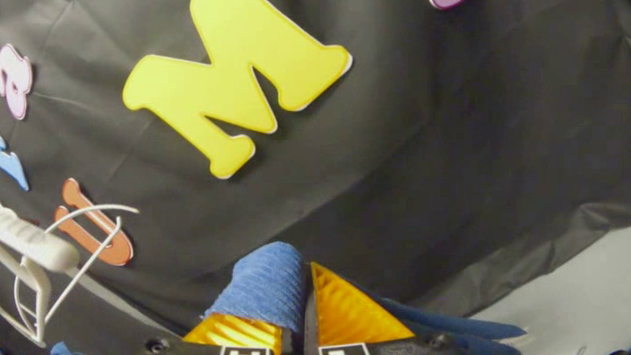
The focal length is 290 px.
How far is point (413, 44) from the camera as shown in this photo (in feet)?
1.364

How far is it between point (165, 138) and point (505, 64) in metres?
0.711

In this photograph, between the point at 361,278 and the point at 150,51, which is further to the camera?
the point at 361,278

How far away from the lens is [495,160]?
0.596m

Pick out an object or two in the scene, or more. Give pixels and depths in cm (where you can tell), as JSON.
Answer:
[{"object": "blue garment", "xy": [263, 287], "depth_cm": 11.5}, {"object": "white hanger", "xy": [14, 246]}]

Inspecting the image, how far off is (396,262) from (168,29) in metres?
0.805

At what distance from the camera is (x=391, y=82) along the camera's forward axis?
1.478ft

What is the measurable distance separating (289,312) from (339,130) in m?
0.423

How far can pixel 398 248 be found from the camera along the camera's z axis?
69.7cm

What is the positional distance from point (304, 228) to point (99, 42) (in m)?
0.627

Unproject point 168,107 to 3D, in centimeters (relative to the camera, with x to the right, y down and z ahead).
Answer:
(-26.3, -14.0, 45.2)

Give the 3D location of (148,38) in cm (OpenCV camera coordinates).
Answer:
(-29.7, -27.7, 39.2)

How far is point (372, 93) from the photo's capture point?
1.502ft

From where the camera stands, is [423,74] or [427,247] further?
[427,247]

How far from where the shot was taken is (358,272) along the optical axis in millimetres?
728

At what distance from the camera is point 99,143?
1.634 ft

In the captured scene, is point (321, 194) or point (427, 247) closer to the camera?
point (321, 194)

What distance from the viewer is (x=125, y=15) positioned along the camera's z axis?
364 mm
